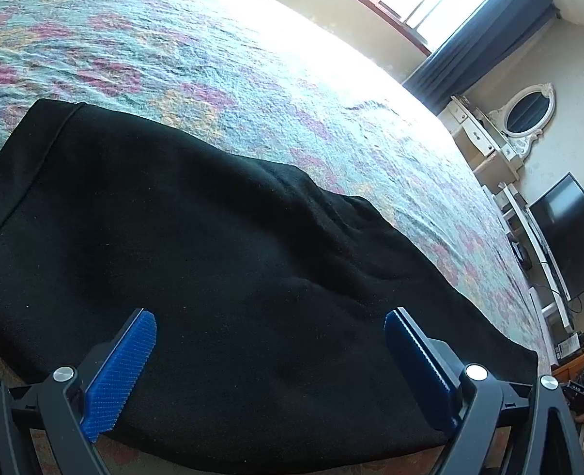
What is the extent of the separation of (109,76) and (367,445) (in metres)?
0.378

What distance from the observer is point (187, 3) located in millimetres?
474

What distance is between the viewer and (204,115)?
0.892ft

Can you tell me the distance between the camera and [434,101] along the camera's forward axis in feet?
8.966

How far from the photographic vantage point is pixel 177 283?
13.9 cm

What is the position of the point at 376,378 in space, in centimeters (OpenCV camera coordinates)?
(6.0, 9.8, 18.4)

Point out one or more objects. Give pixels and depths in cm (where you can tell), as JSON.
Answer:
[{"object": "oval mirror", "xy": [529, 115]}, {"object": "dark television", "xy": [573, 233]}, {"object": "black pants", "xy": [220, 273], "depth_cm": 15.6}]

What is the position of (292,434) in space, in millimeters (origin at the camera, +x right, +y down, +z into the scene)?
(2, 101, 128)

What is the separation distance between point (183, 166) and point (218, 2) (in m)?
0.739

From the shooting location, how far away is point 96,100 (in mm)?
197

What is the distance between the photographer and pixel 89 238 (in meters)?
0.122

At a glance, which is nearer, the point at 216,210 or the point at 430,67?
the point at 216,210

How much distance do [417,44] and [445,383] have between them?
344.8cm

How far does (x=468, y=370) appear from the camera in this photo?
0.220 feet

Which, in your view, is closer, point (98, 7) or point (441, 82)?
point (98, 7)

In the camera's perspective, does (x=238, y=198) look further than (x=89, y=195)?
Yes

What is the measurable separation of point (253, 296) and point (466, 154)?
280.2cm

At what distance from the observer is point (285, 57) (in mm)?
548
